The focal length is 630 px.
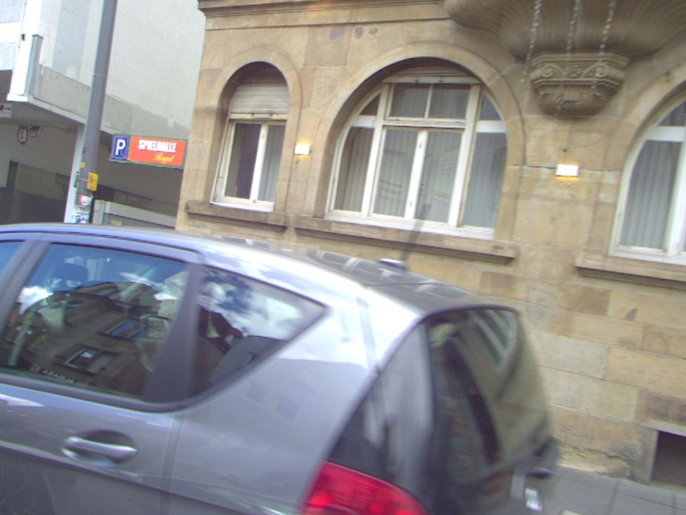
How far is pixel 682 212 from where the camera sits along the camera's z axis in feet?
19.3

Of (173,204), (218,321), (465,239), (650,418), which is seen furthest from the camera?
(173,204)

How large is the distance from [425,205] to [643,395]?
117 inches

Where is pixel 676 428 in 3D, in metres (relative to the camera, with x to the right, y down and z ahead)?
(2.75, 1.38, 5.43)

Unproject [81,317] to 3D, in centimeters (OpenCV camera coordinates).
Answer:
(-90, 20, 208)

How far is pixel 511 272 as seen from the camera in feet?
20.2

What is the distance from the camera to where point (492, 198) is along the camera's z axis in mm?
7067

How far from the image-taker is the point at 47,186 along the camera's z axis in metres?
15.7

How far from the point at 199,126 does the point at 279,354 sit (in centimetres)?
549

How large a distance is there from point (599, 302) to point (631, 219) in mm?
1143

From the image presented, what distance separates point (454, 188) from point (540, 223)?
116 cm

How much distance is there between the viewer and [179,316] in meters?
1.65

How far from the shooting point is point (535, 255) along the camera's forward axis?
6.10 metres

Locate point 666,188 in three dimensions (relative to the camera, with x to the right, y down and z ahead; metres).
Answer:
(3.08, -0.63, 6.38)

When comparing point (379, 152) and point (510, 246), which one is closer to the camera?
point (510, 246)

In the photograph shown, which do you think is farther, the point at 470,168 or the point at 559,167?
the point at 470,168

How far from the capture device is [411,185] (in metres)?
7.30

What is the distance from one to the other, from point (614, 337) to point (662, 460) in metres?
1.10

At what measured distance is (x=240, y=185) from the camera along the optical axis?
27.9 feet

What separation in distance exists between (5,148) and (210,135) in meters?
7.70

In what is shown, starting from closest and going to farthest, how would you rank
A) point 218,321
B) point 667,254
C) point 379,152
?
point 218,321
point 667,254
point 379,152

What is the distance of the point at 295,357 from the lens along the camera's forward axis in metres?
3.13

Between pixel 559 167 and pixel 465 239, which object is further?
pixel 465 239
